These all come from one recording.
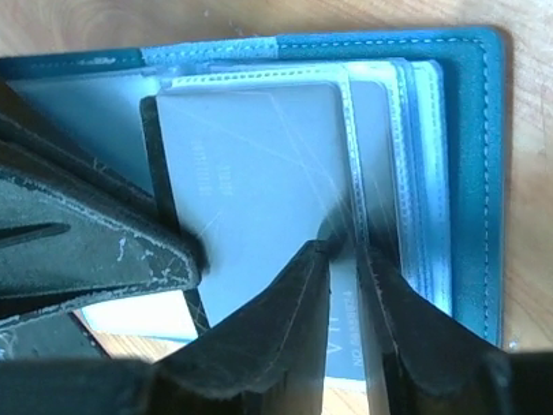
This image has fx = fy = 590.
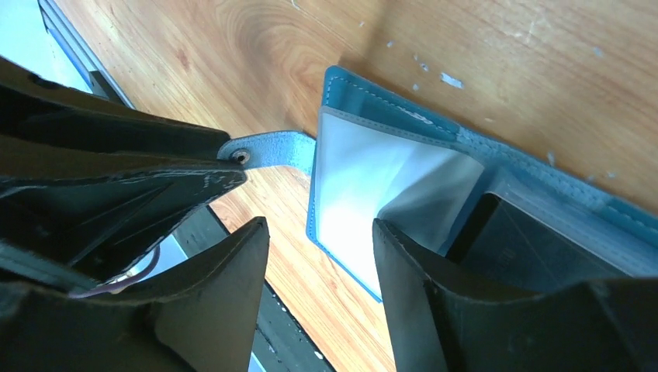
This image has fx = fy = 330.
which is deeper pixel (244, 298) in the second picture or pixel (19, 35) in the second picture pixel (19, 35) in the second picture
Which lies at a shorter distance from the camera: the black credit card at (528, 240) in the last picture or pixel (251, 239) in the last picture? the black credit card at (528, 240) in the last picture
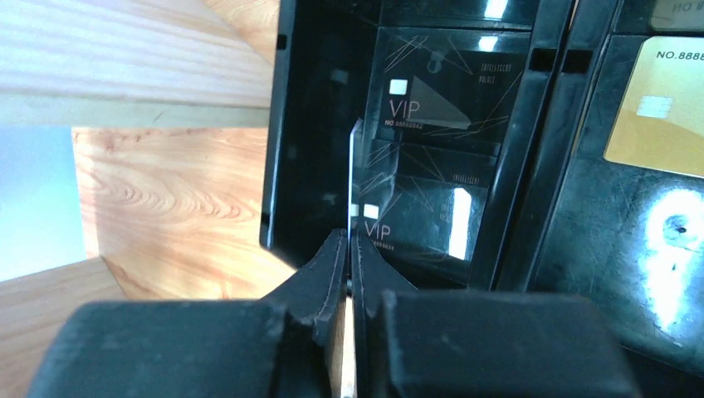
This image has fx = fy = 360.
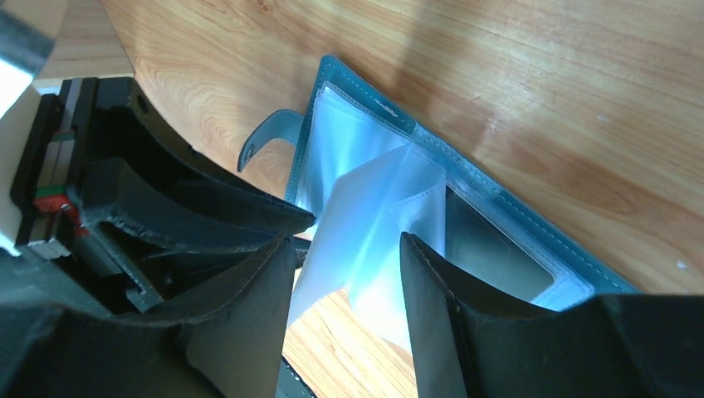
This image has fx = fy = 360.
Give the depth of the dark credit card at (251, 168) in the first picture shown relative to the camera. approx. 15.1 centimeters
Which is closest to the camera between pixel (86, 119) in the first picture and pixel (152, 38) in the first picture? pixel (86, 119) in the first picture
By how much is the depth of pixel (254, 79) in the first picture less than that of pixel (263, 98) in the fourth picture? 7.7 centimeters
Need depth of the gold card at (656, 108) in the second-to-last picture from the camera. approx. 15.6 centimeters
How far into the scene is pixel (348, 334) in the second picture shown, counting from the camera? approx. 21.0 centimeters
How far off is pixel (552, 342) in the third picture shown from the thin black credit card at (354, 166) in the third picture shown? approx. 21.4 centimeters
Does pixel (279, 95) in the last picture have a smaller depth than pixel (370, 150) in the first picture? no
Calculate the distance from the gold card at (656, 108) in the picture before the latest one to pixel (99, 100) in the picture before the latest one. approx. 23.4 centimeters
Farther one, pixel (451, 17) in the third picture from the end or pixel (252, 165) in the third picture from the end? pixel (252, 165) in the third picture from the end
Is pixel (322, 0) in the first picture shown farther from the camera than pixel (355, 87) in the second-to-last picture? no
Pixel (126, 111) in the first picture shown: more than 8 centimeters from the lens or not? yes
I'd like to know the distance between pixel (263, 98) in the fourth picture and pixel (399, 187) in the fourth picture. approx. 11.9 centimeters
